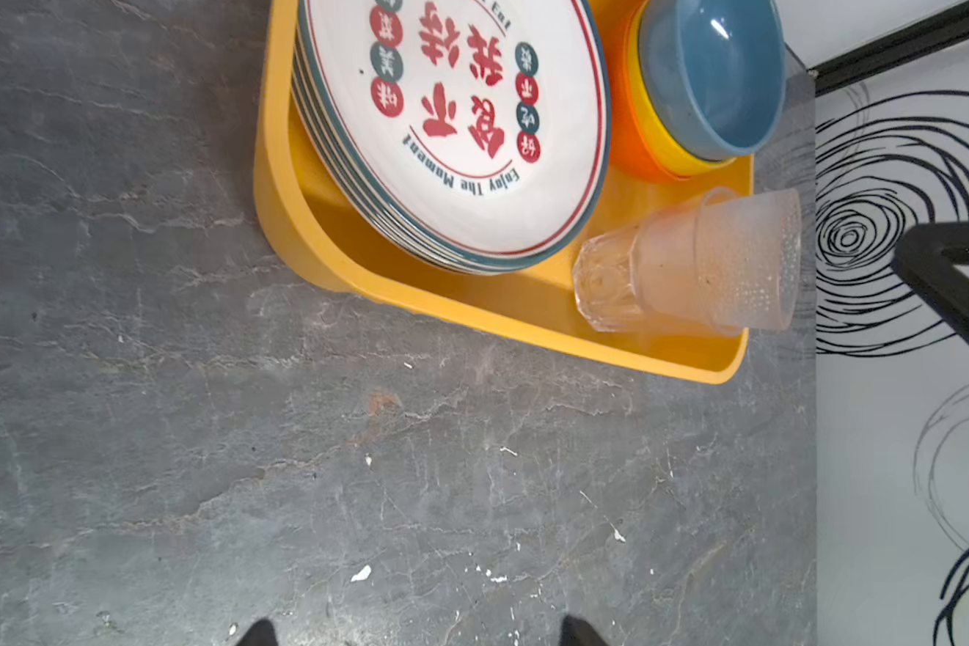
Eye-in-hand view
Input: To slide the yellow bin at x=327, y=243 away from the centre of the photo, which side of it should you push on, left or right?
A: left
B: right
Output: B
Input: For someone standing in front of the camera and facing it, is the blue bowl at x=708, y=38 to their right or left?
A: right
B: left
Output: B
